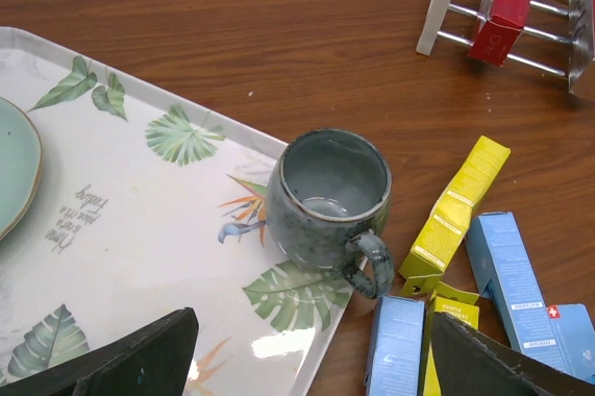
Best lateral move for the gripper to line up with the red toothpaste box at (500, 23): right.
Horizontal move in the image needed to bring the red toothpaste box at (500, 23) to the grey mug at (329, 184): left.
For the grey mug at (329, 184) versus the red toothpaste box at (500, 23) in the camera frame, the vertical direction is down.
